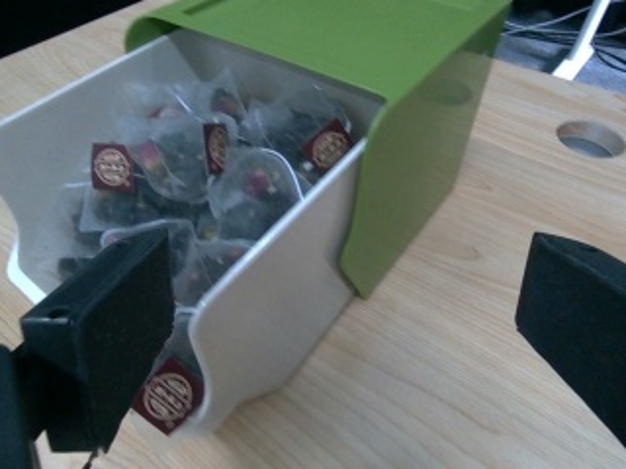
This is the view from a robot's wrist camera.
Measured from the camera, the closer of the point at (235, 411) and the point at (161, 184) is the point at (161, 184).
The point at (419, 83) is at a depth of one hundred fifty-nine millimetres.
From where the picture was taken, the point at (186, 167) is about one hundred sixty-three millimetres away.
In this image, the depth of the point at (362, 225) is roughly one hundred eighty-three millimetres.
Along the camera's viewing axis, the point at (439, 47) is one hundred seventy-five millimetres out.
